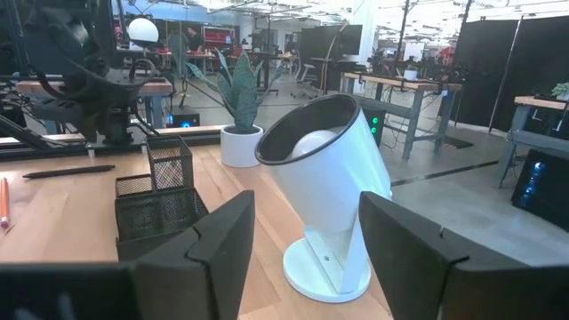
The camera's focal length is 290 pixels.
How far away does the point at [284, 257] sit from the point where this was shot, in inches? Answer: That's 13.8 inches.
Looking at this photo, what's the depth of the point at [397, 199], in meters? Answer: About 2.321 meters from the camera.
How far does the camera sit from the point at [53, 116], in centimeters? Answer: Maybe 42.2 centimeters.
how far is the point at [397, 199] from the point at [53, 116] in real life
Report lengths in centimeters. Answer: About 230.7 centimeters, straight-line.
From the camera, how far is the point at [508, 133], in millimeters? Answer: 2532 millimeters from the camera.
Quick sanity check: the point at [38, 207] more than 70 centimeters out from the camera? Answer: No.
